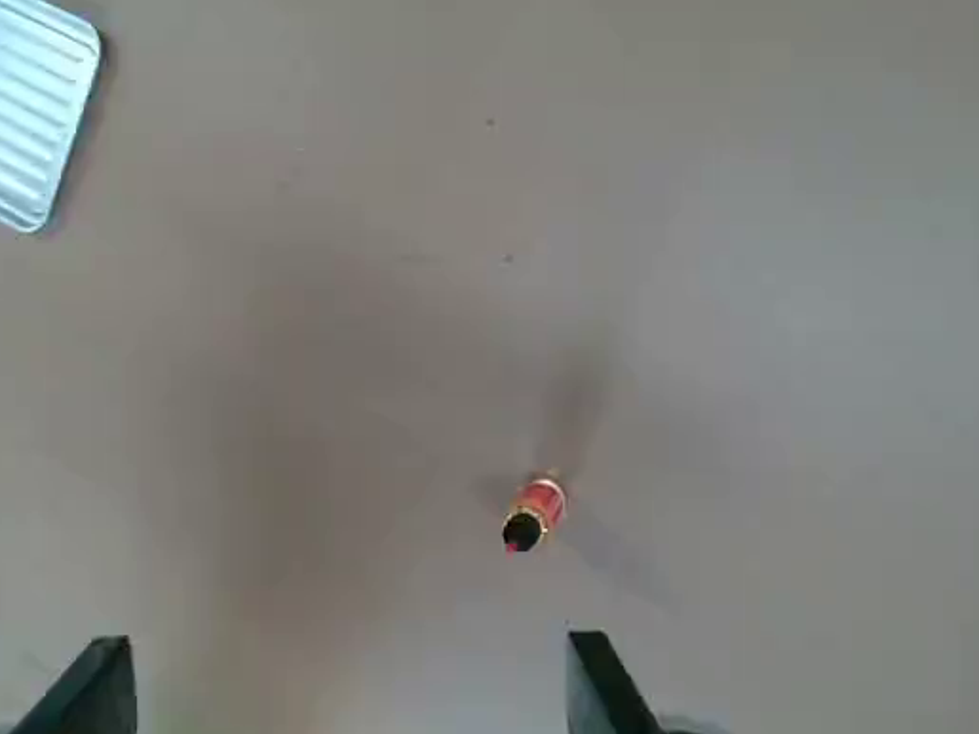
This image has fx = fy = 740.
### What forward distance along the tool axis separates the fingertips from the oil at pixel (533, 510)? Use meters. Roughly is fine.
0.32

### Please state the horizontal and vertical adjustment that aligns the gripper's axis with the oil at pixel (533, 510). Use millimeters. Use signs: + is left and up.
[-95, -67]

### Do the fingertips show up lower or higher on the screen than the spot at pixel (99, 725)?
higher

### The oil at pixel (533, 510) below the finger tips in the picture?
no

